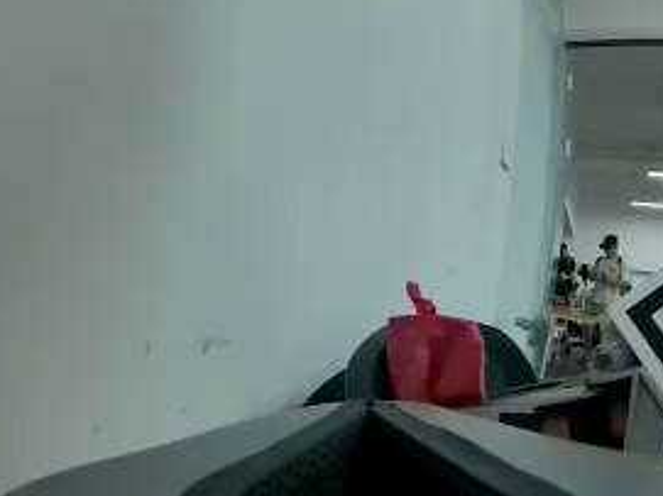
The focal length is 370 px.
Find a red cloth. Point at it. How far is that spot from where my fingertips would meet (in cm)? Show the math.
Where the fingertips would meet: pixel (389, 389), depth ≈ 11.0 cm
Red cloth: pixel (436, 355), depth ≈ 21.4 cm
Ahead = object depth − fingertip depth = 21.4 − 11.0 = 10.4 cm
Right of the fingertips ≈ 3.6 cm
Down from the fingertips ≈ 2.9 cm
Straight-line distance = √(ahead² + right² + down²) = √(10.4² + 3.6² + 2.9²) = 11.4 cm
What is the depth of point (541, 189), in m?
1.282
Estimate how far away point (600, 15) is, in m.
1.595
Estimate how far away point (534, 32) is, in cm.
119.0
